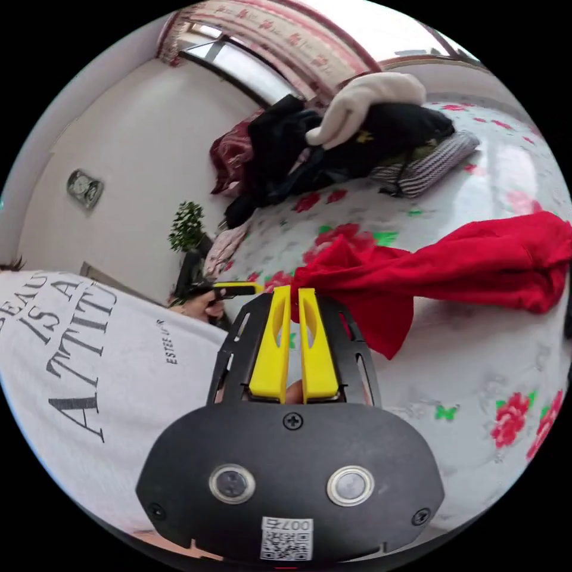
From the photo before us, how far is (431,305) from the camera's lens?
0.654 ft

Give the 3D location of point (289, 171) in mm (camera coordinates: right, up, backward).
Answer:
(13, 487, -581)

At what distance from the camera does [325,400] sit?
0.189 ft

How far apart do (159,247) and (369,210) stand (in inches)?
66.72

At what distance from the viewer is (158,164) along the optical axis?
1027 mm

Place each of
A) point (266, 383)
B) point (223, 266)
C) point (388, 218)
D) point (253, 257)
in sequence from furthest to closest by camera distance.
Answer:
1. point (223, 266)
2. point (253, 257)
3. point (388, 218)
4. point (266, 383)

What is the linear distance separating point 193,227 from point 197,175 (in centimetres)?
71.2

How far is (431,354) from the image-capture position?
0.565ft

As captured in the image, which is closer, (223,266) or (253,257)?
(253,257)

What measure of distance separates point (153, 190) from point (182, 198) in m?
0.318

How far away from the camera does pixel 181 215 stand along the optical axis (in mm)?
1072

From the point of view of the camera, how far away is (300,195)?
701 mm

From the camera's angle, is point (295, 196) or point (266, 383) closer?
point (266, 383)

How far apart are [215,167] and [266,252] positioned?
4.593 ft

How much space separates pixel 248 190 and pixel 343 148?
23.41 inches

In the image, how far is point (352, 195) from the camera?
0.455m

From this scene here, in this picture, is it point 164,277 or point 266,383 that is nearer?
point 266,383

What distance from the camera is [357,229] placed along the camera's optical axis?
0.376 meters

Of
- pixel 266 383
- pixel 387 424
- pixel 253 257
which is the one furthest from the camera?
pixel 253 257

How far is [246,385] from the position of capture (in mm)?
62

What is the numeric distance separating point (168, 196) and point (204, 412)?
1.842 meters

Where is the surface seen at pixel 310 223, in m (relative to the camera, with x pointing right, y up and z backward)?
(0.079, 0.230, -0.534)

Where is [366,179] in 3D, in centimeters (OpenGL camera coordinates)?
(26.3, 36.9, -44.3)
